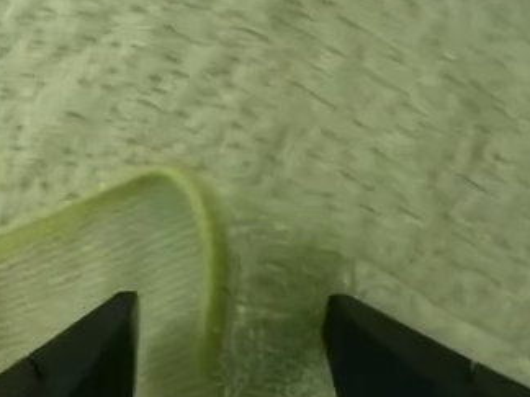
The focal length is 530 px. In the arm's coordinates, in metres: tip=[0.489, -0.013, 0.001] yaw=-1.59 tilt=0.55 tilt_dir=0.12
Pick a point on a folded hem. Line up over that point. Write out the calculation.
Folded hem: at (210, 306)
Going straight down, the gripper lands at: (242, 321)
Error right in the picture ≈ -0.007 m
Error up in the picture ≈ 0.004 m
Picture right, in the arm's axes = (cos(yaw), sin(yaw)) = (cos(-1.59), sin(-1.59)) = (-0.019, -1.000)
Picture up, in the arm's axes = (-sin(yaw), cos(yaw)) = (1.000, -0.019)
Move = error right × picture right + error up × picture up = -0.007 × (-0.019, -1.000) + 0.004 × (1.000, -0.019) = (0.004, 0.007) m
Goal = tip + move = (0.489, -0.013) + (0.004, 0.007) = (0.493, -0.006) m
Distance to move = √(0.004² + 0.007²) = 0.008 m
Lined up before the move (within 0.02 m)? 0.008 < 0.02, so yes
